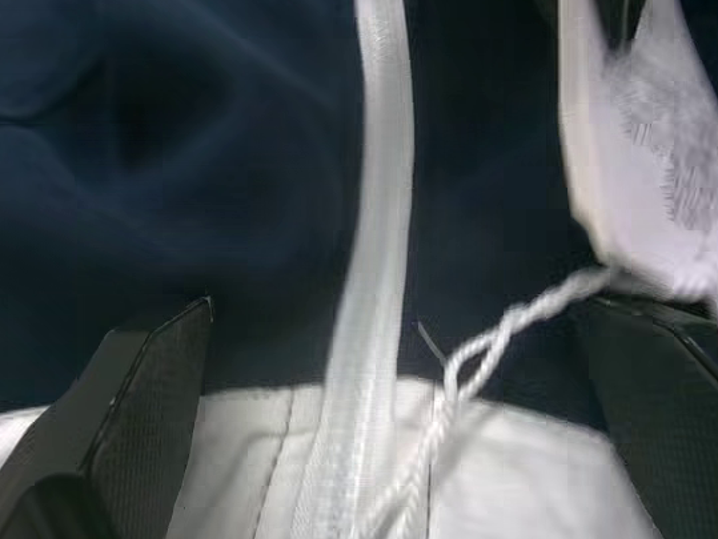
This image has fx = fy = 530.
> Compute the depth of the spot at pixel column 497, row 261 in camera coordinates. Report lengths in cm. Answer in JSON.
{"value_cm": 10.4}
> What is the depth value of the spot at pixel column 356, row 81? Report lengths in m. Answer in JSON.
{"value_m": 0.117}
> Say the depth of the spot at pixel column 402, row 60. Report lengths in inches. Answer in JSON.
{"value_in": 4.7}
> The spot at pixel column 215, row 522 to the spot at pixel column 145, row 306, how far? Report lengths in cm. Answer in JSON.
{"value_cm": 3.8}
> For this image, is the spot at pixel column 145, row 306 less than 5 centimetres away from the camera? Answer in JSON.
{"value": false}
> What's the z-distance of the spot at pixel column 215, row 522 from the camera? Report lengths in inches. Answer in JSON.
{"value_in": 3.3}
